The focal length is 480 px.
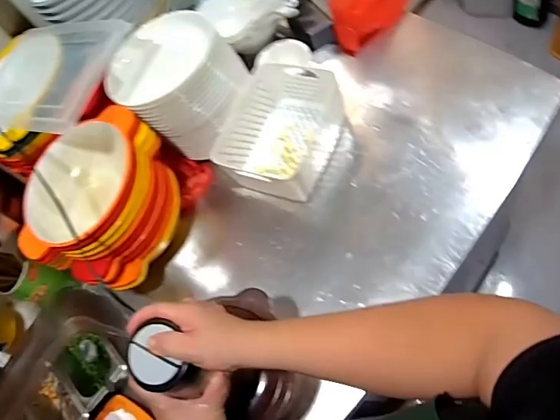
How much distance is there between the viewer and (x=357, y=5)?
2.392ft

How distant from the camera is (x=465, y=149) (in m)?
0.675

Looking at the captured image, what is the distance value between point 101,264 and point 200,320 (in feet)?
0.902

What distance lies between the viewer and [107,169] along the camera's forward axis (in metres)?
0.689

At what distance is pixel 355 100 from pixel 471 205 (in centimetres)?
27.7

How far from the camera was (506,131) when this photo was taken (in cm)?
66.6

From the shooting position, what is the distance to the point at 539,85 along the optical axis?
0.686 metres

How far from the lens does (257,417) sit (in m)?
0.509

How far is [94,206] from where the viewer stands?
694 mm

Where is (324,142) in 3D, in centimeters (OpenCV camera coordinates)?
(6.4, -9.9, 69.3)

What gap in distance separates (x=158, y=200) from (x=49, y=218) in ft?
0.538

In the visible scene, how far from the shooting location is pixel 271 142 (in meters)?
0.780

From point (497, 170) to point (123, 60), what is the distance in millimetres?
601

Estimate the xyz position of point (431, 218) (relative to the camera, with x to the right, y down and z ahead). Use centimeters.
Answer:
(21.5, 1.1, 65.4)

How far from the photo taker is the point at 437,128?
708 millimetres

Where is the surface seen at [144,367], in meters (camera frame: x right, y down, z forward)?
(-0.129, 0.147, 0.418)
